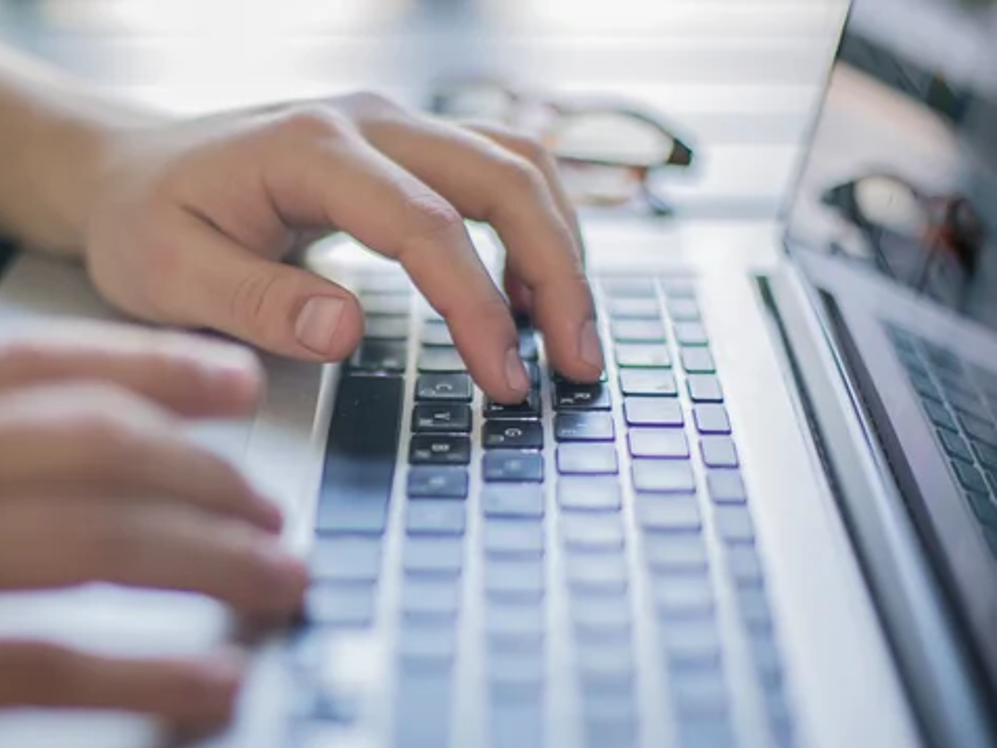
(1) How far from the camera would you say the keyboard key located at (360, 456) is?
A) 29.9 in
B) 63.9 in
Solution: A
(2) is the camera less than 75 in away from the eyeglasses located at (580, 141)
A) No
B) Yes
Solution: B
(3) Measure how far the laptop keyboard located at (554, 558) and the laptop hinge located at (885, 546) are from each other.
A) 2.6 in
B) 8.8 in
C) 1.4 in
D) 4.8 in
Solution: D
(4) Give me the difference in range between the surface at (569, 406) and the surface at (67, 573), the first being farther.
A) 27.6 in
B) 12.9 in
C) 6.1 in
D) 58.8 in
Solution: C
(5) What's the camera's distance to the laptop keyboard located at (554, 558)?
A) 27.7 in
B) 16.0 in
Solution: A
(6) How far apart are the keyboard key located at (360, 456) and the eyeglasses located at (580, 141) in real space, point to point?
A) 6.8 in
B) 12.5 in
C) 3.7 in
D) 23.1 in
Solution: B
